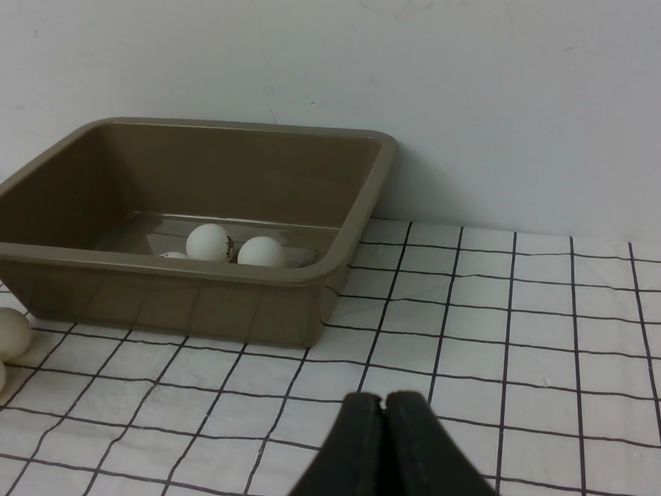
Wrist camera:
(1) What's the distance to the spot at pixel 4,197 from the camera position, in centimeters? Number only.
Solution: 54.6
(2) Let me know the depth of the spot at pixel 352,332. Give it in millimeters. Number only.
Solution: 515
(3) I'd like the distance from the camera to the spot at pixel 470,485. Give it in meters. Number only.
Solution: 0.082
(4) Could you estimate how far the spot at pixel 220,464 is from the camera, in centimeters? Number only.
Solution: 41.8
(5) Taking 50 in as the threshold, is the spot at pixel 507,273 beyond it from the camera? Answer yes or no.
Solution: no
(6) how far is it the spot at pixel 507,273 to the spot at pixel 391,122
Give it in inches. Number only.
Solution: 6.5
